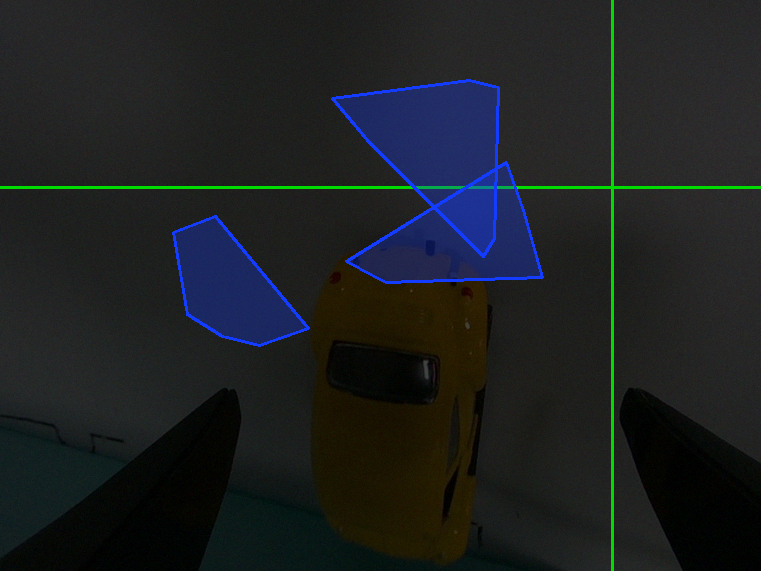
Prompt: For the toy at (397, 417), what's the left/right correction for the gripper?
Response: It comes to 0.2 in to the left.

